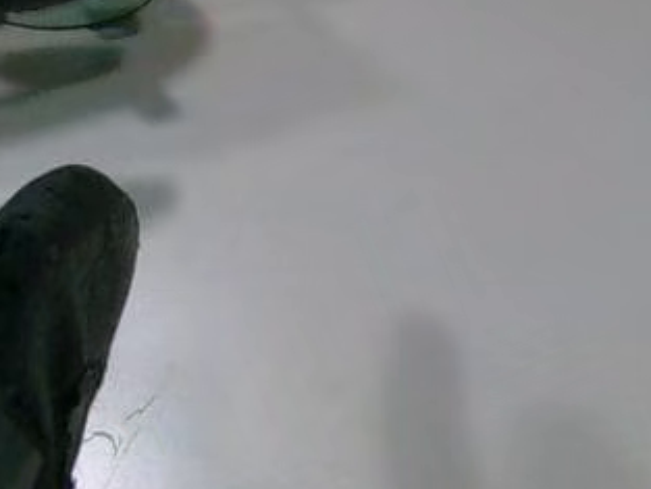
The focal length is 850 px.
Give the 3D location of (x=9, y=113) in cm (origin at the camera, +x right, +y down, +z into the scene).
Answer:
(-9.7, -4.1, 25.8)

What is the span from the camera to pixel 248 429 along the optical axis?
0.190 meters

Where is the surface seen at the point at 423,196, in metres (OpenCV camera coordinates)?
(0.029, -0.014, 0.248)

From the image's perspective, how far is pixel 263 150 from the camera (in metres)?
0.256

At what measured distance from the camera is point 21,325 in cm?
7.4

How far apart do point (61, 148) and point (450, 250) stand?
0.117 meters

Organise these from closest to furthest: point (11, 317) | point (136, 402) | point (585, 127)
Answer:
point (11, 317), point (136, 402), point (585, 127)

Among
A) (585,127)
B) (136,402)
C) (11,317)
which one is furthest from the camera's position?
(585,127)

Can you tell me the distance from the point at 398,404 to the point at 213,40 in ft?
0.523

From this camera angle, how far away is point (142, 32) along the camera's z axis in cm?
29.8

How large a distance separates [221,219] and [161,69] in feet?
0.250

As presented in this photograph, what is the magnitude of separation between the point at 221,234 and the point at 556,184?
104 millimetres

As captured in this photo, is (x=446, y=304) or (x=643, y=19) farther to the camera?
(x=643, y=19)

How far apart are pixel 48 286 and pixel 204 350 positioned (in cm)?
12.5

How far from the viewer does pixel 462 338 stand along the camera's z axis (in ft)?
0.694

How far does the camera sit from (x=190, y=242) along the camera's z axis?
0.743 feet

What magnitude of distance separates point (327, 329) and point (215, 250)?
0.038m

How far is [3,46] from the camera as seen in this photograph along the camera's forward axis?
0.283 metres

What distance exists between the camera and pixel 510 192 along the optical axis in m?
0.252

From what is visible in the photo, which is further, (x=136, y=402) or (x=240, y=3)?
(x=240, y=3)

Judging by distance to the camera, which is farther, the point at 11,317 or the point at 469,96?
the point at 469,96

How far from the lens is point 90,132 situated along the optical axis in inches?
10.04

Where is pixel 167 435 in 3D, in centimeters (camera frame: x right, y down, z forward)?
(-3.4, 4.0, 18.7)
